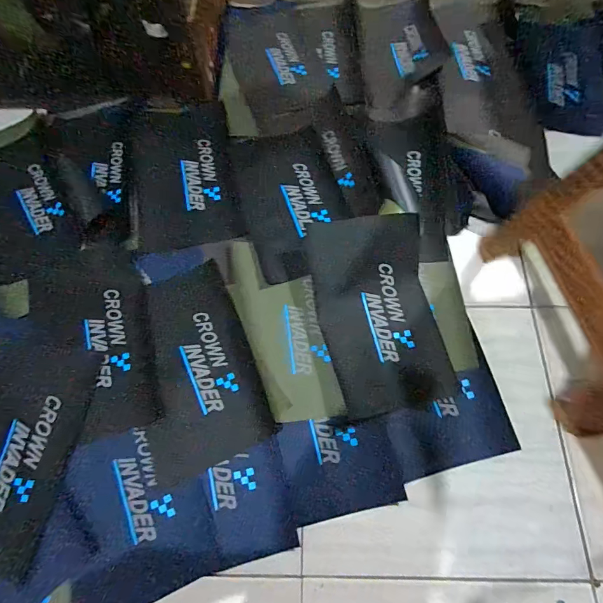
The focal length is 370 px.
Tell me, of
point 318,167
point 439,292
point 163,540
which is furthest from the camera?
point 318,167

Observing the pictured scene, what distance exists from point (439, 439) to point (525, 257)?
0.377 meters

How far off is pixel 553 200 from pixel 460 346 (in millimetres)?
318

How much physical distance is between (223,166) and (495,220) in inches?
21.63

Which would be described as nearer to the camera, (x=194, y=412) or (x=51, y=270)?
(x=194, y=412)

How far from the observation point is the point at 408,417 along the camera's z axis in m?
0.596

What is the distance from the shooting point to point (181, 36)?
0.738 m

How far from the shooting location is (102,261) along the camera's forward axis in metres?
0.763

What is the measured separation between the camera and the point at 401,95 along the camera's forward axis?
0.820 meters

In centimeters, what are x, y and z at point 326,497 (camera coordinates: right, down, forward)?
(3.7, 29.2, 55.7)

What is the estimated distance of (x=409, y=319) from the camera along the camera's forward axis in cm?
64.8

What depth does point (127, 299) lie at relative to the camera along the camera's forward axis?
68.5cm

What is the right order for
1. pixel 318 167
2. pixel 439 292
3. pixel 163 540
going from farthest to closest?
pixel 318 167 > pixel 439 292 > pixel 163 540

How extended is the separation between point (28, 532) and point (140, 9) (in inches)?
35.21

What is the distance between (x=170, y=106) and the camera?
0.786m

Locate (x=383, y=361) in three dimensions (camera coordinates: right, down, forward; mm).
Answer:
(137, 100, 625)

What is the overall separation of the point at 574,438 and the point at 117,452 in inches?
27.67

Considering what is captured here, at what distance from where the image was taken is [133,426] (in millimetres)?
602

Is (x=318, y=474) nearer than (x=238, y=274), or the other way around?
(x=318, y=474)

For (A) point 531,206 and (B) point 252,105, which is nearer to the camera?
(A) point 531,206

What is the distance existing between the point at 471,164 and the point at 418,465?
1.786 ft

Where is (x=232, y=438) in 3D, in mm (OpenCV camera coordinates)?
(-108, 214, 585)

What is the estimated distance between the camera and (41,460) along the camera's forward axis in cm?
58.5
